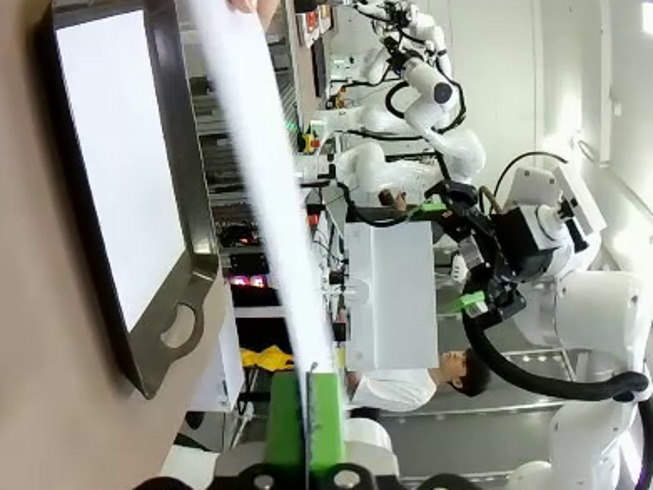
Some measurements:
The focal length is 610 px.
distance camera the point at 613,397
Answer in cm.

About 65.3 cm.

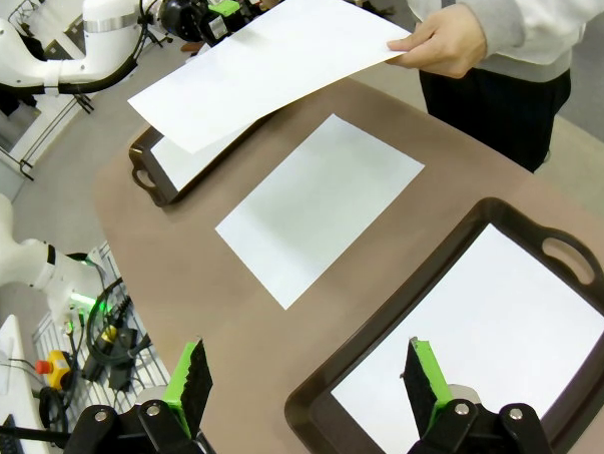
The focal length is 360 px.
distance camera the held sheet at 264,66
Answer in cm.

About 37.5 cm.

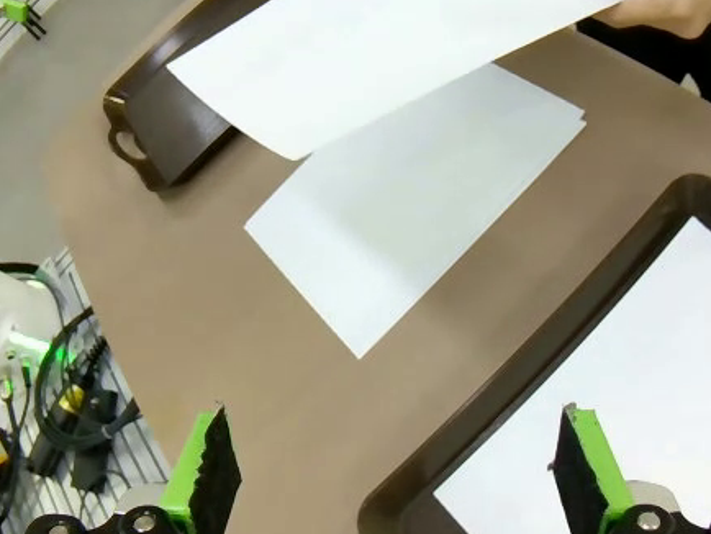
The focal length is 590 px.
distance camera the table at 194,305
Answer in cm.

About 60.6 cm.

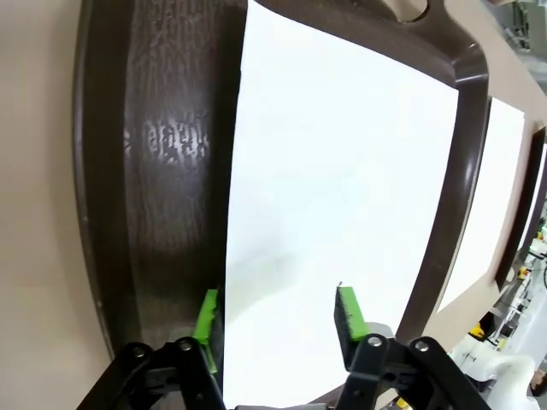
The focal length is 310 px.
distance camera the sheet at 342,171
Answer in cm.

About 17.2 cm.

